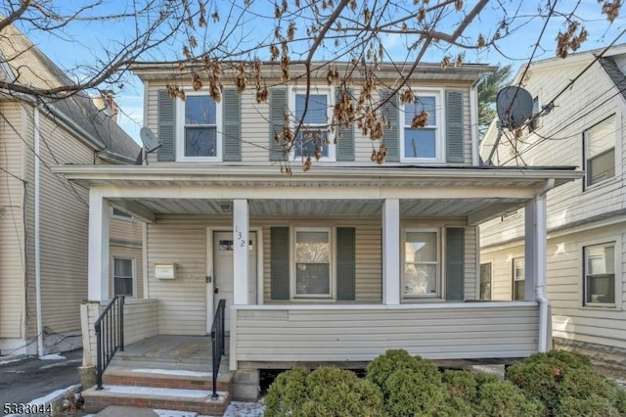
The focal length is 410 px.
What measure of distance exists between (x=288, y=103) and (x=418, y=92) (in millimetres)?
2426

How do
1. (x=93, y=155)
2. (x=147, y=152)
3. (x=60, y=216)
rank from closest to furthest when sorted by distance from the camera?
(x=147, y=152) → (x=60, y=216) → (x=93, y=155)

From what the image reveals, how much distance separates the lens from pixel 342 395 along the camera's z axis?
3.90 meters

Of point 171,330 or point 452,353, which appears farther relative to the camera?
point 171,330

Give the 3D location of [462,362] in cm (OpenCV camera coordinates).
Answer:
(213, 220, 580)

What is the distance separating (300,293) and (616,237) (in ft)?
20.0

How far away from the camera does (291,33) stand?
3.22 meters

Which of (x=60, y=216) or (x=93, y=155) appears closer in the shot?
(x=60, y=216)

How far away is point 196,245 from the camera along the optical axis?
7.45m

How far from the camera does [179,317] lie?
7.31 m

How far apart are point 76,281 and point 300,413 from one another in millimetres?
8629

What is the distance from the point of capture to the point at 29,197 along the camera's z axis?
8.52 meters

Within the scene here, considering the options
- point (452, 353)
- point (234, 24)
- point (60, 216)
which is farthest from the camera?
point (60, 216)

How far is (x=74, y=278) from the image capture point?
10.1 m

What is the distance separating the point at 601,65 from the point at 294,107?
21.0ft

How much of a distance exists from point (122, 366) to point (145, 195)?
2349 mm

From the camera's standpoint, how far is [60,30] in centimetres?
411

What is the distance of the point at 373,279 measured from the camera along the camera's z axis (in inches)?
296

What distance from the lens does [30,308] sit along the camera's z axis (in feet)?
27.2

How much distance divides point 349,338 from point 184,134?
14.9 feet

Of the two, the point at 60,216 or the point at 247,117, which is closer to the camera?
the point at 247,117

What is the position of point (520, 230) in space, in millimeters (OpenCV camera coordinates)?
(5531, 586, 10812)

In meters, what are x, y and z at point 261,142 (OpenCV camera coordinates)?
(-0.94, -1.21, 7.43)
